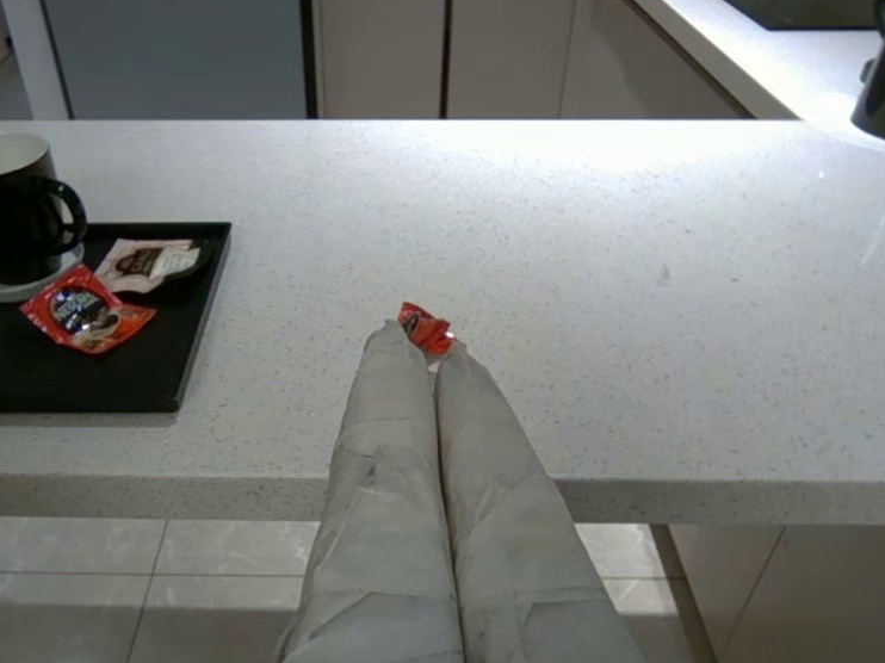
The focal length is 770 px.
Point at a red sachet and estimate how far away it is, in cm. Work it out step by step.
Pixel: (78, 310)
Edge pixels: (45, 289), (127, 340)
Span in the image = √((127 - 45)² + (340 - 289)²) = 97 px
Actual span ≈ 7.3 cm
Distance from the camera = focal length × actual span / span in the image = 770 × 7.3 / 97 = 57.9 cm
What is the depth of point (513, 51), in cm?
200.9
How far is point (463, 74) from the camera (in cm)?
203.0
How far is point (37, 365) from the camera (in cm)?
53.4
